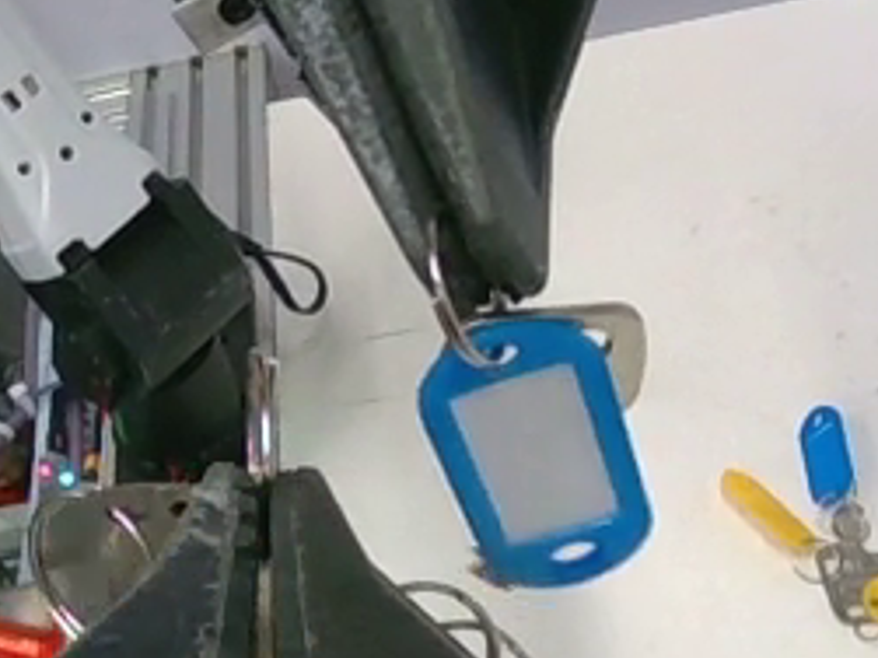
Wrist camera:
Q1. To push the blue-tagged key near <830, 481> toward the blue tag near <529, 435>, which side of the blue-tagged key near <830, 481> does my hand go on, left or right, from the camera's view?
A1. Right

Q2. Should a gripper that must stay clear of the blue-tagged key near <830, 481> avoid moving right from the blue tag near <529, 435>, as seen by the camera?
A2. Yes

